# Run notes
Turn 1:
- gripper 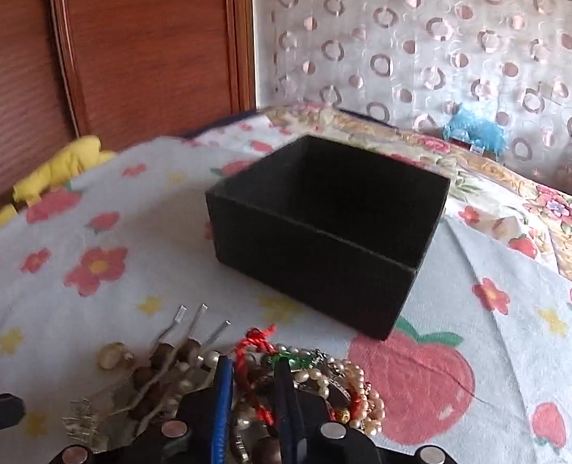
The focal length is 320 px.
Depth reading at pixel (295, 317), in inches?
7.3 in.
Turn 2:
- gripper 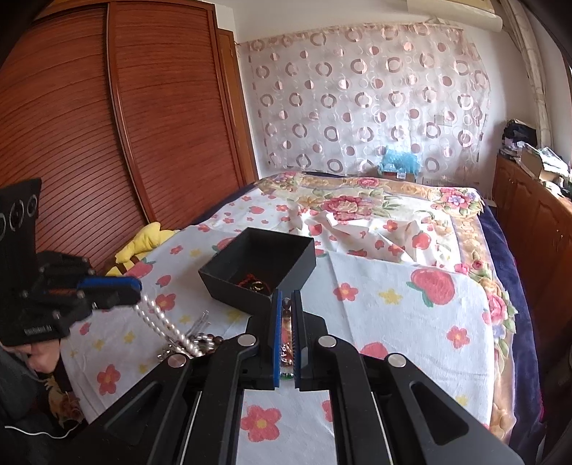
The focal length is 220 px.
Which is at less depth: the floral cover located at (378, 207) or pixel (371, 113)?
The floral cover located at (378, 207).
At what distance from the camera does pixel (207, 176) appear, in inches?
47.2 in.
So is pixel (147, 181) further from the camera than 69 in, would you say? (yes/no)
No.
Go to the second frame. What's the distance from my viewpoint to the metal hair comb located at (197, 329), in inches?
10.9 in.
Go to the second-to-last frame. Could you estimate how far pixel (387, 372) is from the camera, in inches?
6.2 in.
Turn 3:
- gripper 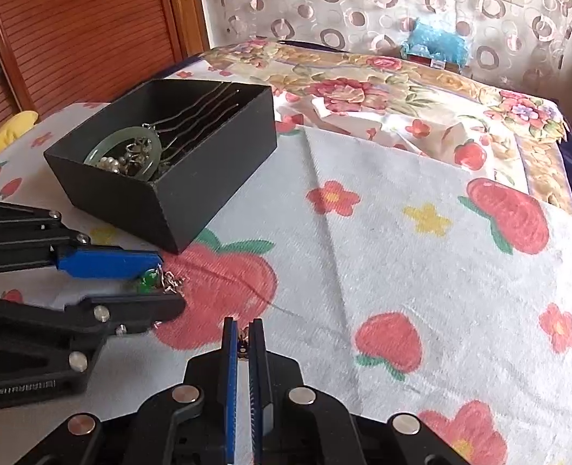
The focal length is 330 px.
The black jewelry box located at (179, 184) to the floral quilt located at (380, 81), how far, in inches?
42.3 in.
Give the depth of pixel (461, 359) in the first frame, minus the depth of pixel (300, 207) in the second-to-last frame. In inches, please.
-37.6 in.
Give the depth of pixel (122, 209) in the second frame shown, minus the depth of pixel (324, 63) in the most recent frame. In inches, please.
-14.6 in.
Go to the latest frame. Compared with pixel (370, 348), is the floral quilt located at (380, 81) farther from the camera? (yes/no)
Yes.
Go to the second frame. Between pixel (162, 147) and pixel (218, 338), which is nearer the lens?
Pixel (218, 338).
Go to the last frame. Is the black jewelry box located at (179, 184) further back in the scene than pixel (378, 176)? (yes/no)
No.
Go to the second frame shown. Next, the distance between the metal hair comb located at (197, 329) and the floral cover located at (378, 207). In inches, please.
40.6 in.
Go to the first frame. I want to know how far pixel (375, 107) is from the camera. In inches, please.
76.0 in.
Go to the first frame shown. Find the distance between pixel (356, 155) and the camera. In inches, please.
10.0 in.
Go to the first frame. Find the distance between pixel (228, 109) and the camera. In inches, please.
50.7 in.
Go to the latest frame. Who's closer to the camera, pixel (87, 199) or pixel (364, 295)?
Pixel (364, 295).
